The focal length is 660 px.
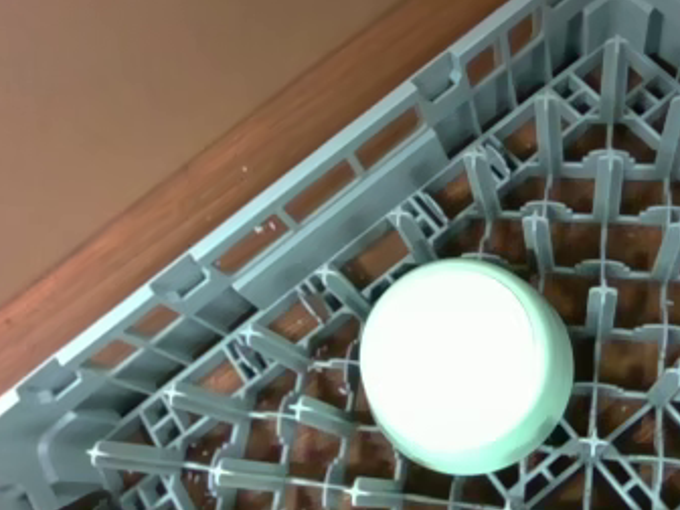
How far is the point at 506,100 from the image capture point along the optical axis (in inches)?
17.36

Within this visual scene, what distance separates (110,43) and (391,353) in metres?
0.272

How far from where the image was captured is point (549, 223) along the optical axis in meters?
0.384

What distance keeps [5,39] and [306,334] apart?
0.246 metres

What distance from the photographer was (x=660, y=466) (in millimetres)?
336

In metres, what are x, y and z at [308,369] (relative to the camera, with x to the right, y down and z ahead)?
(-0.018, 0.074, 0.427)

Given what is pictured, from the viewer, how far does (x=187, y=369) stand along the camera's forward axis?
46.0 centimetres

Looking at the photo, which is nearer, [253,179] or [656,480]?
[656,480]

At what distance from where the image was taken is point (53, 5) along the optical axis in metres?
0.410

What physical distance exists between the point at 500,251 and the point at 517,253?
0.011m

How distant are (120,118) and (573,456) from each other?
14.79 inches

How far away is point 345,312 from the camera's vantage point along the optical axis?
435 mm

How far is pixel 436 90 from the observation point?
0.397 m

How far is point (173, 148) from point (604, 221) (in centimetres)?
32.5

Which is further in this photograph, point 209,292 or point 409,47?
point 409,47

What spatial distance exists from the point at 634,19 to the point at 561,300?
19.4 cm

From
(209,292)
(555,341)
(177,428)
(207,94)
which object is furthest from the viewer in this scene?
(207,94)

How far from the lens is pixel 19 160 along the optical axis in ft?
1.546

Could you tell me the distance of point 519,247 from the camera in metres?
0.417

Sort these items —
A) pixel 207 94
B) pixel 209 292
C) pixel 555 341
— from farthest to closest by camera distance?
pixel 207 94 > pixel 209 292 > pixel 555 341

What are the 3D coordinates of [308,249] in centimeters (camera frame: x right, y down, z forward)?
(-1.8, -0.3, 43.2)

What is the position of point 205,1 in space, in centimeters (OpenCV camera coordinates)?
(-8.5, -16.6, 45.5)

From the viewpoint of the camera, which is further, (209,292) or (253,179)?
(253,179)
